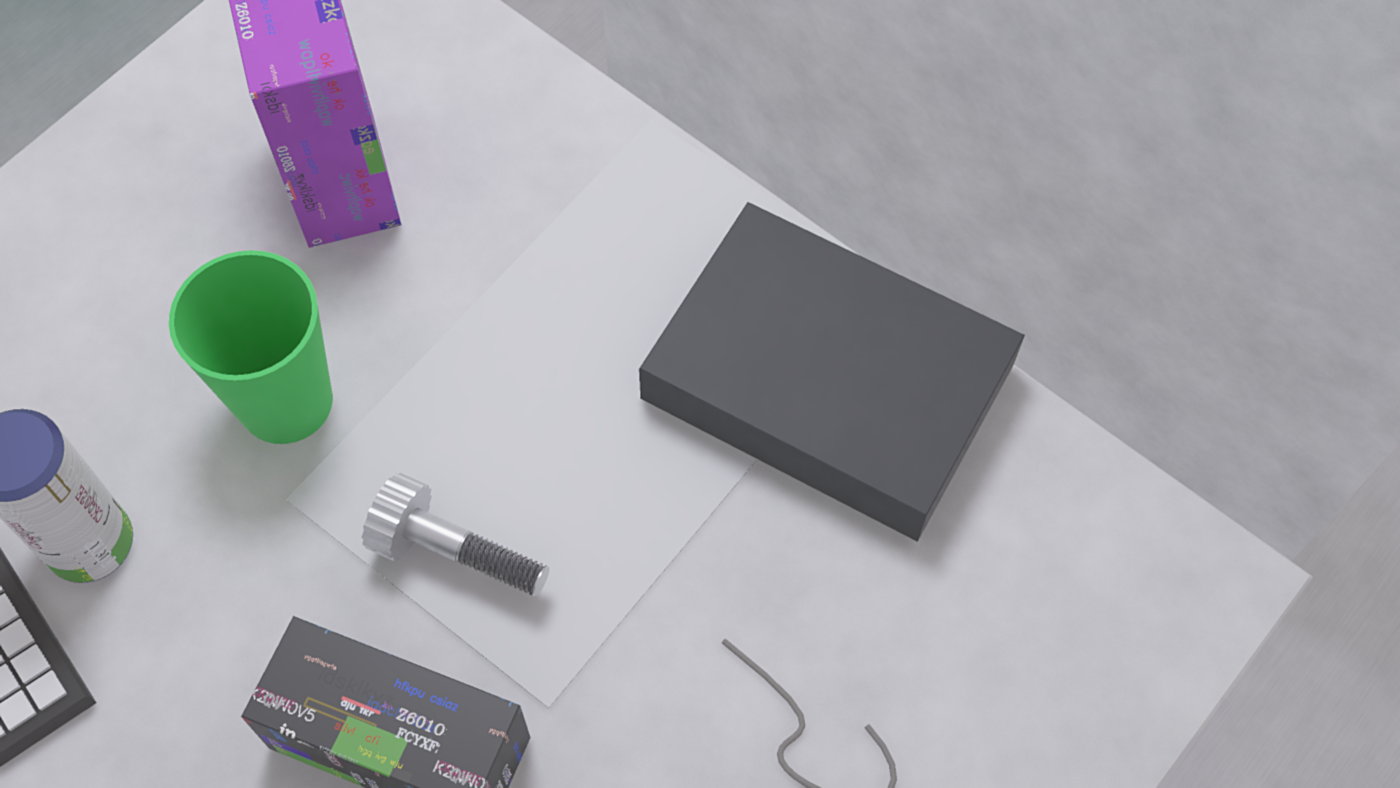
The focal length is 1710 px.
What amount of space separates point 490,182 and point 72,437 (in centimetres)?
30.7

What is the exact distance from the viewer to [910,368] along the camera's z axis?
101.9cm

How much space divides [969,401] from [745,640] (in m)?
0.19

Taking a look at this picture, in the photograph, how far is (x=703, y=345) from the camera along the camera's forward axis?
3.362 feet

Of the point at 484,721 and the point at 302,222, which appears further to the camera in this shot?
the point at 302,222

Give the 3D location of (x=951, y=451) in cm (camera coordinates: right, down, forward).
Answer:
(14.6, 3.3, 99.6)

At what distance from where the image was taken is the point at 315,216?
1074mm

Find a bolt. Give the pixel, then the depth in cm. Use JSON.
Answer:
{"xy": [414, 524], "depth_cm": 98.4}

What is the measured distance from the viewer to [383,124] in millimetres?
1146

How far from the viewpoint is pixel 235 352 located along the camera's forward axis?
3.383ft

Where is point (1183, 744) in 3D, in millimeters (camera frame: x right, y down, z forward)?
(273, 198, 967)

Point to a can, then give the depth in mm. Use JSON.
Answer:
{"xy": [58, 500], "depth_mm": 909}

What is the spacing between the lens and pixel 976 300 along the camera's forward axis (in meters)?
1.61

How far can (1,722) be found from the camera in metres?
0.95

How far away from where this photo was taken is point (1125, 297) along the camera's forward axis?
4.719 feet

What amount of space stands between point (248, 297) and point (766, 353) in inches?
12.07

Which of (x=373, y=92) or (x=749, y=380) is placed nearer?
(x=749, y=380)

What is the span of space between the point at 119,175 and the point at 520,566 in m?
0.40
